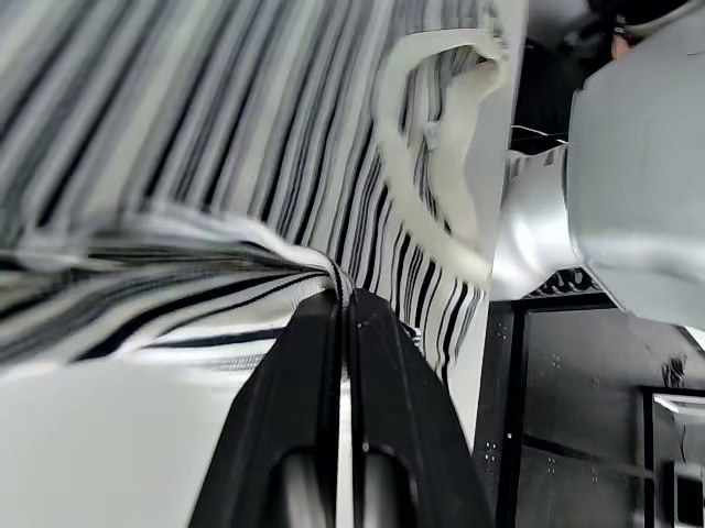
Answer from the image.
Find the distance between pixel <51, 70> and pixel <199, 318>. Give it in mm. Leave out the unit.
95
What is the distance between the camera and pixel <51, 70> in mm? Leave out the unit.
106
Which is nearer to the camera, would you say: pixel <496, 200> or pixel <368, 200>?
pixel <368, 200>
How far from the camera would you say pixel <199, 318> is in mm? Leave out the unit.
102
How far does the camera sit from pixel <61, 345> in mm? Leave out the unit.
93
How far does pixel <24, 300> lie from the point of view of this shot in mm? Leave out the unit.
90
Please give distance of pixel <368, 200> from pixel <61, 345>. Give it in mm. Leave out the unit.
132
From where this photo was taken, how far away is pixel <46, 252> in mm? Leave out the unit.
94
